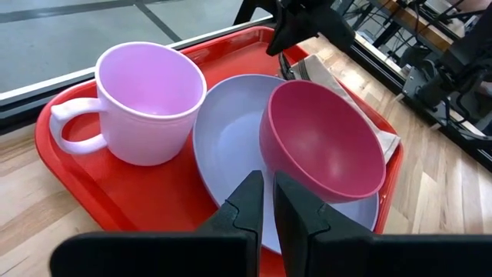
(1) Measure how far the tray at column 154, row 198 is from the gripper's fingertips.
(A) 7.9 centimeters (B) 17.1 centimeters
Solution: (B)
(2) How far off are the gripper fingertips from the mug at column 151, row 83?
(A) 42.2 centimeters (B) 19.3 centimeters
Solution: (B)
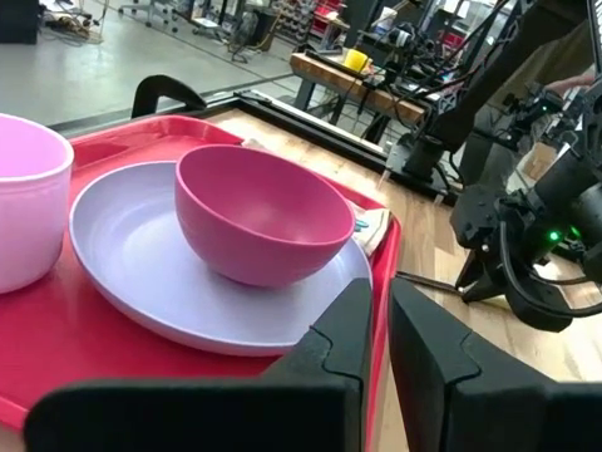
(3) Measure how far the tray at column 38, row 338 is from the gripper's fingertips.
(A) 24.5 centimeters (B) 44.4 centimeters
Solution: (A)
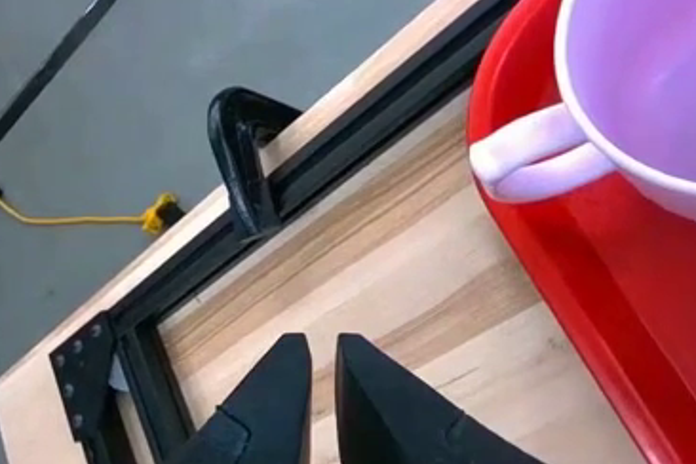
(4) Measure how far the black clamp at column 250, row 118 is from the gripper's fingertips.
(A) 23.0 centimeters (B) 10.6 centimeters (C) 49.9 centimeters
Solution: (A)
